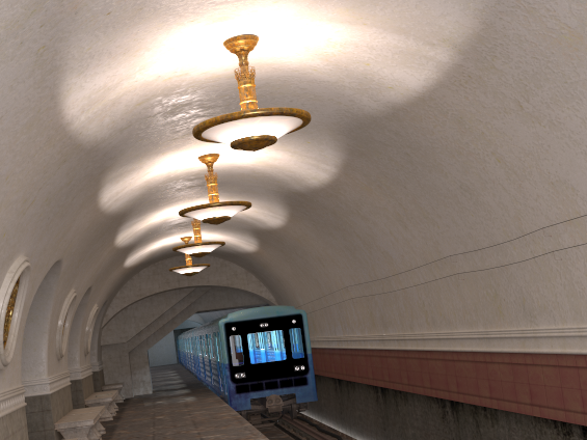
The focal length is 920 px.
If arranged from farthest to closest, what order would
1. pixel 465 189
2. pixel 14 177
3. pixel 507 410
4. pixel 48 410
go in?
pixel 48 410 → pixel 507 410 → pixel 465 189 → pixel 14 177

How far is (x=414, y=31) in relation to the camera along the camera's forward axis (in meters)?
7.49

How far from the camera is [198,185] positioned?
14.9 m

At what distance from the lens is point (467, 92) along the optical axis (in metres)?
8.14

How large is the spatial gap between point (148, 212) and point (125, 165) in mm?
4925

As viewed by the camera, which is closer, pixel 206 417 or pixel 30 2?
pixel 30 2

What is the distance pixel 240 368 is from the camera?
21.9m

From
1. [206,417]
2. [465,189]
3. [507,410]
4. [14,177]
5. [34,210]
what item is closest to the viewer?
[14,177]

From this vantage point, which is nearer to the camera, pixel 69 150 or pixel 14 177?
pixel 14 177

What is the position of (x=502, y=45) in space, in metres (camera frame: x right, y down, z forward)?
(1.53, -1.29, 7.09)

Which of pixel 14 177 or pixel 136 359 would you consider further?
pixel 136 359

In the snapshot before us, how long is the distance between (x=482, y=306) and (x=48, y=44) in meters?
6.73

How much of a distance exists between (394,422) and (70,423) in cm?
577

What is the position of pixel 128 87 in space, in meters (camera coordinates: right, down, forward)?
(-1.45, -1.16, 8.08)

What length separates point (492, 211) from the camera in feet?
31.8

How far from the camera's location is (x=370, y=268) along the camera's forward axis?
1529 centimetres

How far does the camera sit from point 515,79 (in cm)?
743

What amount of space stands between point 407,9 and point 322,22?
0.79 meters

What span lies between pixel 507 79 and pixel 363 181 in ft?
15.7

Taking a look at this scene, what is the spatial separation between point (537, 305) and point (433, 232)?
2341 mm

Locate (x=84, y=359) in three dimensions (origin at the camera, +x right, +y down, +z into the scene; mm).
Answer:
(-4843, 3240, 20938)

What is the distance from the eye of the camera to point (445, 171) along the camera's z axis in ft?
32.8

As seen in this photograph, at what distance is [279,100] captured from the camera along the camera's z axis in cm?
996
